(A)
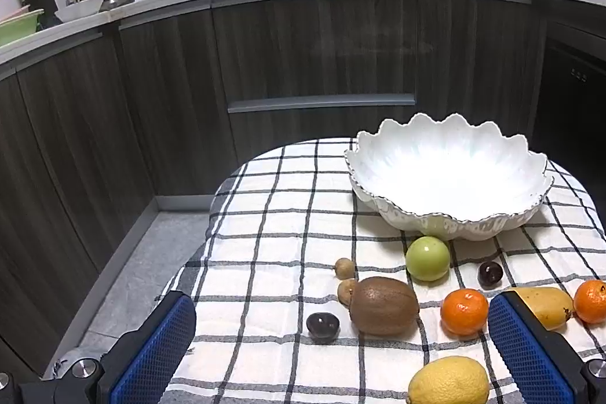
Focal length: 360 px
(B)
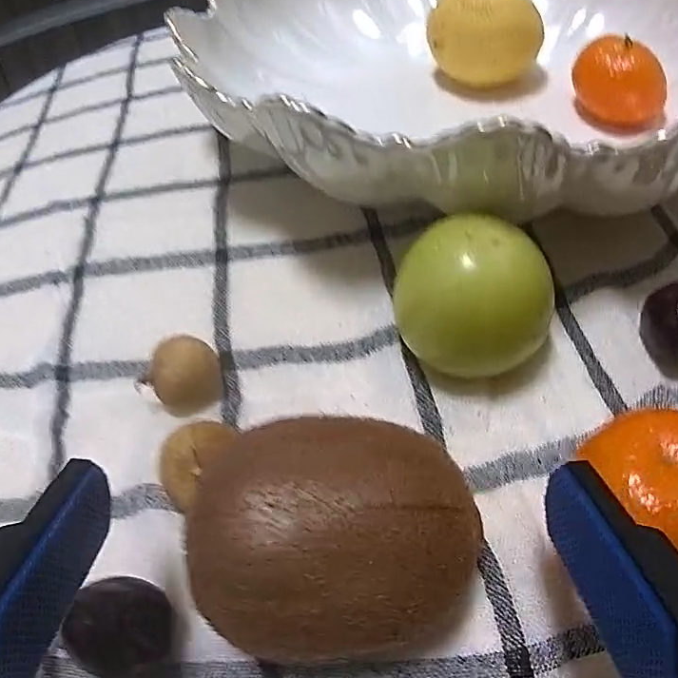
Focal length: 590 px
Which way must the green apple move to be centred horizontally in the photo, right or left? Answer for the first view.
Left.
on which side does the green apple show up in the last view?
Right.
